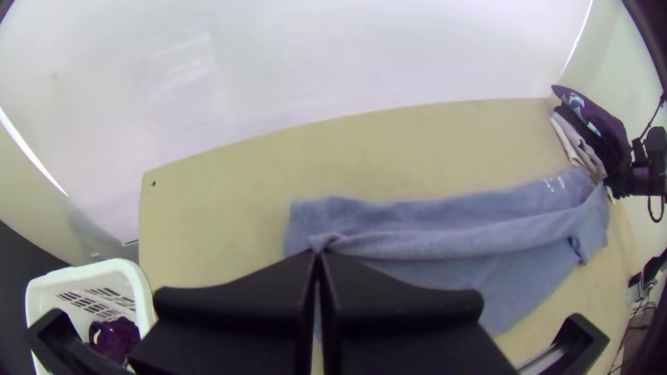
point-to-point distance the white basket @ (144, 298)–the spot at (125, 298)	14.2 cm
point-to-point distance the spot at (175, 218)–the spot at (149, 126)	23.1 cm
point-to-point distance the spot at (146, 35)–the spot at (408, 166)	41.3 cm
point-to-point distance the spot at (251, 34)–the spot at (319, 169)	23.1 cm
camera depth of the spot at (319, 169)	28.5 cm
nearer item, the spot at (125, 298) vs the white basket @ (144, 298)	The white basket @ (144, 298)
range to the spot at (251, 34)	29.2 cm
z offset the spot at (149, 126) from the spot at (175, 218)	10.3 cm
